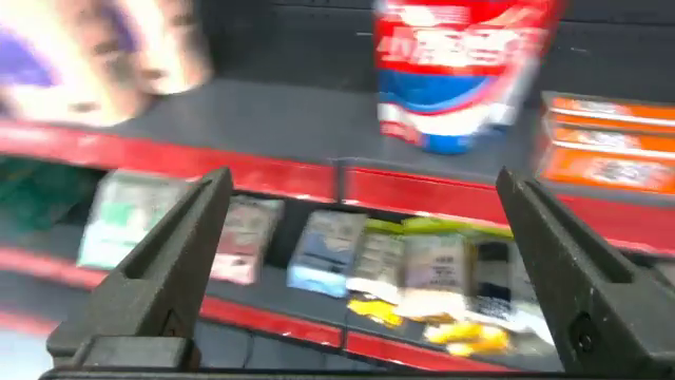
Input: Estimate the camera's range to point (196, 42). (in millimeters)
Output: About 467 millimeters.
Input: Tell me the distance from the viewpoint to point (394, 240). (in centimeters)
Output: About 75.4 centimeters.
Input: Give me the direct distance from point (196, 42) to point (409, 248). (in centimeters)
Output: About 53.7 centimeters.
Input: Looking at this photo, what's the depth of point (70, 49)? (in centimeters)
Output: About 36.2 centimeters.
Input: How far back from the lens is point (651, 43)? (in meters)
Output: About 0.473 meters.
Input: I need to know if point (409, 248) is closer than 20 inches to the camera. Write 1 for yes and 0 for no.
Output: 0
